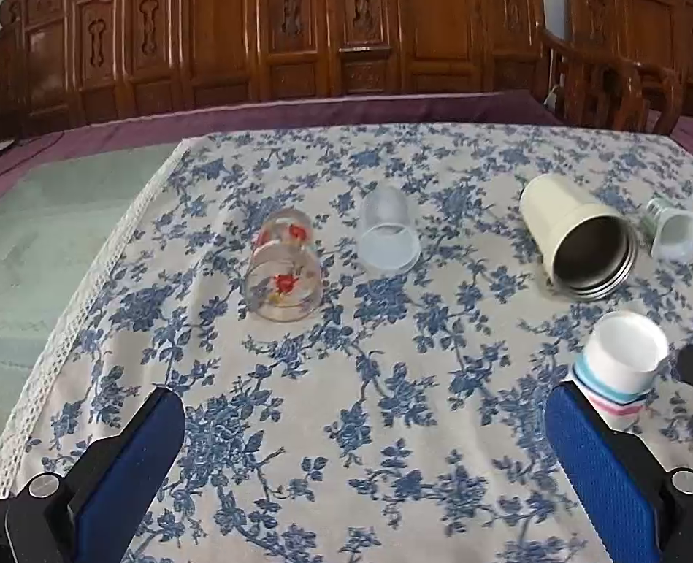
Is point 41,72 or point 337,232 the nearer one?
point 337,232

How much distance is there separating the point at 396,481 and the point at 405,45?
4.357 ft

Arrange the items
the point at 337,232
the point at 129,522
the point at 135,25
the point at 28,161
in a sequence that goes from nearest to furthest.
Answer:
the point at 129,522 → the point at 337,232 → the point at 28,161 → the point at 135,25

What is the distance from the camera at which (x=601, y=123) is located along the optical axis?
0.927 metres

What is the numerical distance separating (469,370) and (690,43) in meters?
1.732

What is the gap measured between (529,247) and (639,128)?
2.187 ft

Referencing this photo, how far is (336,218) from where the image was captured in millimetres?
523

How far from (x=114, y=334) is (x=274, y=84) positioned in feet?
3.793

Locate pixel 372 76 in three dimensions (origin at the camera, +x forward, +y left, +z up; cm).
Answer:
(130.2, -7.6, 64.2)

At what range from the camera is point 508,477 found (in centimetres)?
26.1

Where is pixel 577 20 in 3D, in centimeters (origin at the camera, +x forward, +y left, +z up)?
(119.1, -78.0, 88.4)

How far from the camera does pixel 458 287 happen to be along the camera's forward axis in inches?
16.34

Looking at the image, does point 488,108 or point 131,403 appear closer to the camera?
point 131,403

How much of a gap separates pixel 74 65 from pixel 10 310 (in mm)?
1335

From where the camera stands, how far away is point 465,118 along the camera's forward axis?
1121mm

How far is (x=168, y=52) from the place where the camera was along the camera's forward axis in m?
1.280

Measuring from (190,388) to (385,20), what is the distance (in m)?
1.296

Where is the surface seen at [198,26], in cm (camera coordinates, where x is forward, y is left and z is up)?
(124.5, 49.7, 82.8)

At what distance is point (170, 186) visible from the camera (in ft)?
2.020

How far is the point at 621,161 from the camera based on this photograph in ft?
2.101

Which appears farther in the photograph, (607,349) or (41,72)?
(41,72)

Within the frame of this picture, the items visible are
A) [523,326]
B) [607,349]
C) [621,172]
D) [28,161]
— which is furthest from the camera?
[28,161]

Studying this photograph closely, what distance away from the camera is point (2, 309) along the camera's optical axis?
1.378ft
